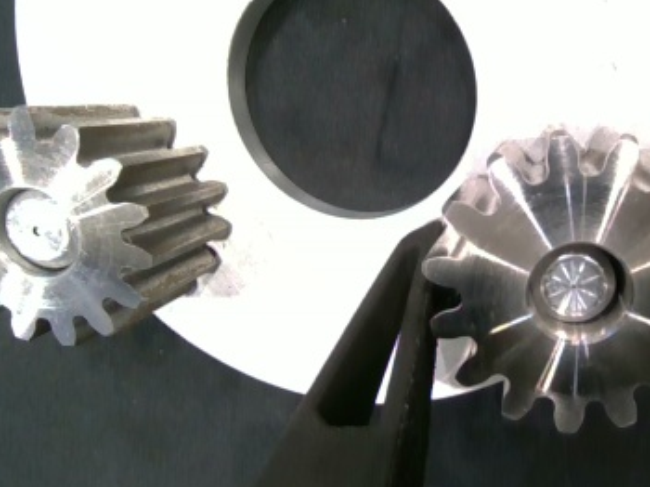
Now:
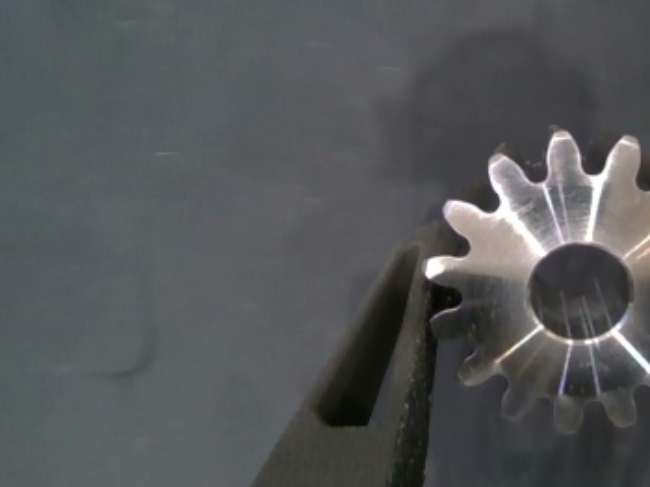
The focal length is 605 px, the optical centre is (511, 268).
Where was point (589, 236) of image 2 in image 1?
moved
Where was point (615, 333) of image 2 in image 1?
moved
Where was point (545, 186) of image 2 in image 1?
moved
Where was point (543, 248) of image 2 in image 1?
moved
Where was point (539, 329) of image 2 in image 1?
moved
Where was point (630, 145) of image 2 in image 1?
moved
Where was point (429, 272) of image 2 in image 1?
moved
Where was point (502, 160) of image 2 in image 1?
moved
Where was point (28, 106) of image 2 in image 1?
out of view
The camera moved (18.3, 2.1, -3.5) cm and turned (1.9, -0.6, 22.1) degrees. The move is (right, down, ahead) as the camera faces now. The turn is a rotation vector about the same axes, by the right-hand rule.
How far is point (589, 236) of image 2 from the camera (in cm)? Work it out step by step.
In image 1: it moved, so can't triangulate
Depth ≈ 9.3 cm
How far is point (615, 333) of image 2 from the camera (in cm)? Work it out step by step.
In image 1: it moved, so can't triangulate
Depth ≈ 9.8 cm
